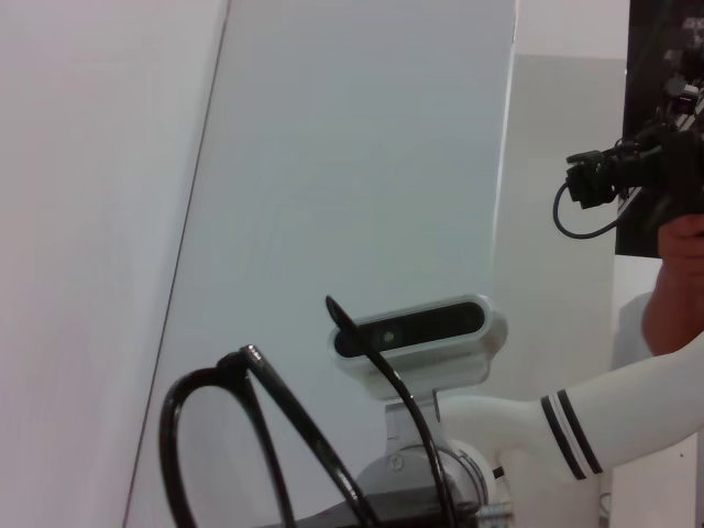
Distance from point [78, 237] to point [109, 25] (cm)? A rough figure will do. Roughly 21 centimetres.
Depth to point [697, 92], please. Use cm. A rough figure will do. Roughly 100 centimetres.
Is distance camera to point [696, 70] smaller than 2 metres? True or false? True.
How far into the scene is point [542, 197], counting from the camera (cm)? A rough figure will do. Roughly 196 centimetres.
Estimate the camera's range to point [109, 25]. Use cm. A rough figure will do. Roughly 67 centimetres.
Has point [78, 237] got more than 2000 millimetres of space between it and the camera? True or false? False.
